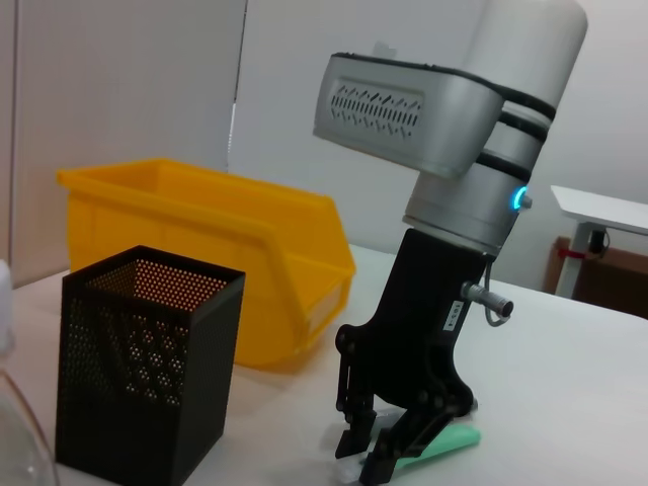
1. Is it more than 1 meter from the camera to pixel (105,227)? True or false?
False
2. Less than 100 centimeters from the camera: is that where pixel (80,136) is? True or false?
True
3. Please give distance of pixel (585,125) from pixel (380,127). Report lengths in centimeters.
Looks like 254.0 centimeters.
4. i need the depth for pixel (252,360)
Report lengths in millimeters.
471 millimeters or so.
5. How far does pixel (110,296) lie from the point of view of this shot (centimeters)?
The depth is 30.4 centimeters.
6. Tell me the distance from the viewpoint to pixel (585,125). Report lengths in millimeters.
Roughly 2558 millimeters from the viewpoint.
